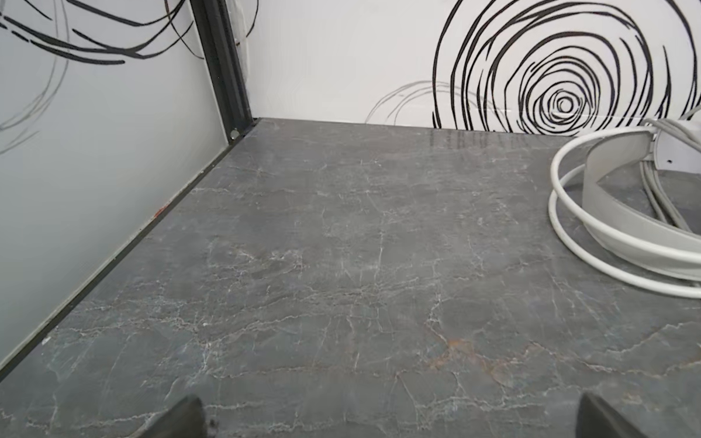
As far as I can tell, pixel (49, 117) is 33.9 cm from the camera.
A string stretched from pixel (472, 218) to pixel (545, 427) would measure 16.5 cm.
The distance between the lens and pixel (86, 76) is 36.3 cm.
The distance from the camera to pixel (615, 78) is 42.3 cm.
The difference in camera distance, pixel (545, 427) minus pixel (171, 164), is -26.8 cm.
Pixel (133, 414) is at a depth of 23.4 cm.
